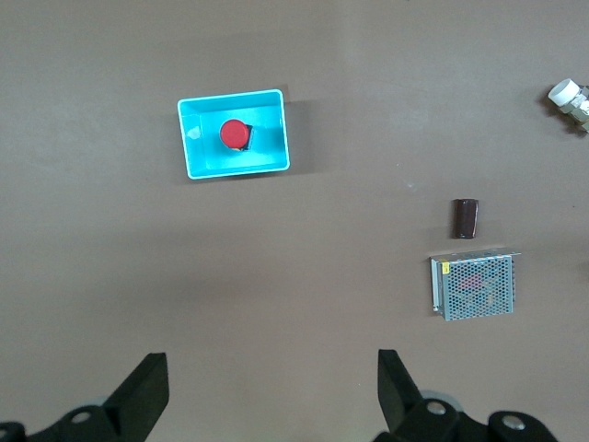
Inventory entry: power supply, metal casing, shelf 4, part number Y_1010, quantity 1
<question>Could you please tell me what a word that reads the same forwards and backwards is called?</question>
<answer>A palindrome</answer>
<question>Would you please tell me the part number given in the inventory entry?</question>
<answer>Y_1010</answer>
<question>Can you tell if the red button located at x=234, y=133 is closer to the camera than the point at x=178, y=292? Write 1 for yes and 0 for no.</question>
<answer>1</answer>
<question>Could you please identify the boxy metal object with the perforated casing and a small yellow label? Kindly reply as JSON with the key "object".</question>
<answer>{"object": "power supply unit"}</answer>
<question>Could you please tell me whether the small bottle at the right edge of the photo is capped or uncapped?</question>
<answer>Capped</answer>
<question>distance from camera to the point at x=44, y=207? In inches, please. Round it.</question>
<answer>23</answer>
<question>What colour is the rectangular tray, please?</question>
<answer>The tray is bright blue.</answer>
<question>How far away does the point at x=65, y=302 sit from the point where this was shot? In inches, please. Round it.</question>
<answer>24</answer>
